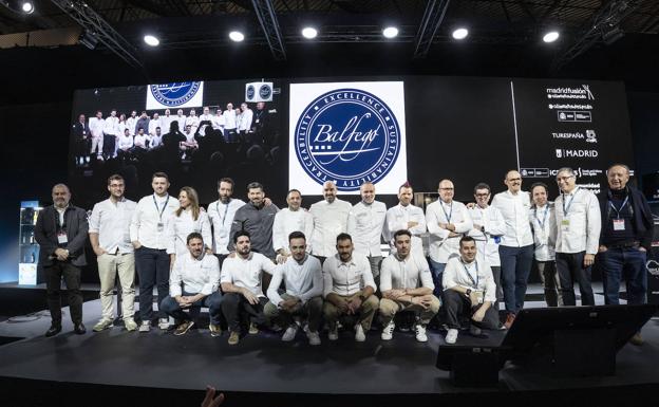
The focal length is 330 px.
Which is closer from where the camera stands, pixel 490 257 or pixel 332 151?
pixel 490 257

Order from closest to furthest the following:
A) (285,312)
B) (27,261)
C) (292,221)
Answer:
(285,312), (292,221), (27,261)

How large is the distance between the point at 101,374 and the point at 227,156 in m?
4.19

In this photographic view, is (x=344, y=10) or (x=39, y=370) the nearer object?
(x=39, y=370)

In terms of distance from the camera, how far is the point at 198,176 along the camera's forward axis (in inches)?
238

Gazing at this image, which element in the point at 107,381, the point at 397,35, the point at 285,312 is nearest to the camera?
the point at 107,381

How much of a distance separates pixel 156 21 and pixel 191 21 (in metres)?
0.59

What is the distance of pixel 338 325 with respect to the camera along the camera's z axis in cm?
342

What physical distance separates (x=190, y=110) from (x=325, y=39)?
2755 mm

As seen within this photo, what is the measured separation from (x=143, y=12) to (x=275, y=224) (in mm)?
7611

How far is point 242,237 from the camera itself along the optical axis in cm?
338

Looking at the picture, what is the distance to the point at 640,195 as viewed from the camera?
123 inches

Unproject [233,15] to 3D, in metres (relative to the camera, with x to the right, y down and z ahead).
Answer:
(-1.57, -3.10, 5.48)

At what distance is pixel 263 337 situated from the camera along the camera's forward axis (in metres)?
3.21

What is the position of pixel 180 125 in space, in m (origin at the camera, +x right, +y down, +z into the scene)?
(-2.73, -1.43, 6.09)

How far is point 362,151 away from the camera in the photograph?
580 centimetres

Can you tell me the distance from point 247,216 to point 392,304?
1.87m

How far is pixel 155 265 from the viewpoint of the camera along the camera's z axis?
11.8 ft

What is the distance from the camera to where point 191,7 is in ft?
25.2

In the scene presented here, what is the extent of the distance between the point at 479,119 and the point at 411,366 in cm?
489

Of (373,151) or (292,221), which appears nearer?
(292,221)

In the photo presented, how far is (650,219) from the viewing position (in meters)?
3.05

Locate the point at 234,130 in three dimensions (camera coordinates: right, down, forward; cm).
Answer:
(-170, -131, 600)
